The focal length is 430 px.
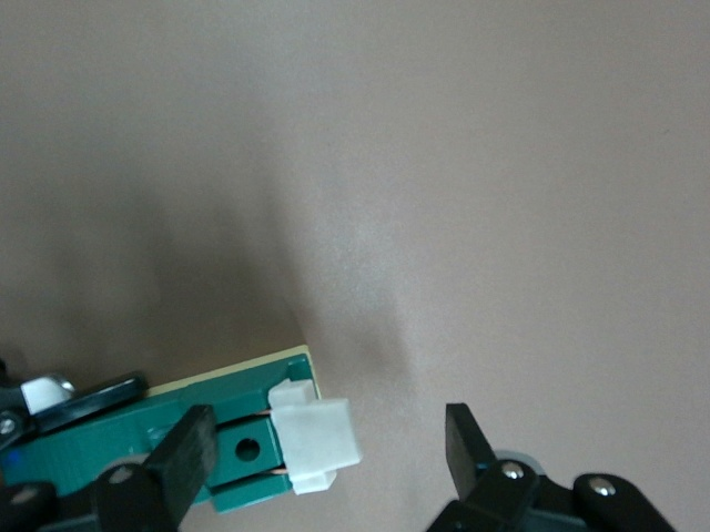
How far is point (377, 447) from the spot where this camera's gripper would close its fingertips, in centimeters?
6.0

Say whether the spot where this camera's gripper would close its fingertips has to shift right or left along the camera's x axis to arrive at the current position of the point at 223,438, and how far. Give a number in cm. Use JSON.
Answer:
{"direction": "left", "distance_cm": 3.8}

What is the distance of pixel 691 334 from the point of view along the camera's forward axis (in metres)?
0.241

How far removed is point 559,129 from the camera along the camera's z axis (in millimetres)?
224

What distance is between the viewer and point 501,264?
22.0 cm

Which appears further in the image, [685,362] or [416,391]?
[685,362]

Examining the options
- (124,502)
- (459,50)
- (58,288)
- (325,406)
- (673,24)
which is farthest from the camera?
(673,24)

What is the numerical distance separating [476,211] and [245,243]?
11.5 centimetres

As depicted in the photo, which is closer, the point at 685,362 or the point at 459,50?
the point at 459,50

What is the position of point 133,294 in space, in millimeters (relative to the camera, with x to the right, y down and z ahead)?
(-100, 12, 191)

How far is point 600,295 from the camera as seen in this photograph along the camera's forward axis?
9.07 inches

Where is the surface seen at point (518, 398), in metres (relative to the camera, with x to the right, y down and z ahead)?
(0.084, 0.069, 0.224)

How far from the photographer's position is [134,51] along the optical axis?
18.9cm

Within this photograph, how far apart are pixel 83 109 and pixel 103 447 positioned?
0.142m

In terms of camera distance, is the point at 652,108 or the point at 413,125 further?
the point at 652,108

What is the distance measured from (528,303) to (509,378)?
4.1cm

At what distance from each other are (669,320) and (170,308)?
0.264m

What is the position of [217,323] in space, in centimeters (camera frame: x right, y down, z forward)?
(-6.4, 2.5, 19.7)

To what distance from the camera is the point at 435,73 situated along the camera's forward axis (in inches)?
8.35

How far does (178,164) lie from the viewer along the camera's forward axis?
0.633 ft

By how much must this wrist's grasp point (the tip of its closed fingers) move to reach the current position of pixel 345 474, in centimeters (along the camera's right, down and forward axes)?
(0.5, 4.2, 4.6)

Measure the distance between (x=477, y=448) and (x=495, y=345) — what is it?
0.350ft

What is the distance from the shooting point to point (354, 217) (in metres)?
0.207

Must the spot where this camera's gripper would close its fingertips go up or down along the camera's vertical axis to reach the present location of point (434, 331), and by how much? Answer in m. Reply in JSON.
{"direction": "up", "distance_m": 0.028}

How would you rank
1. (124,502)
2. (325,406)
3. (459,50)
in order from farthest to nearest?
(459,50), (325,406), (124,502)

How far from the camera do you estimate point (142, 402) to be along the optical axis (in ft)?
0.570
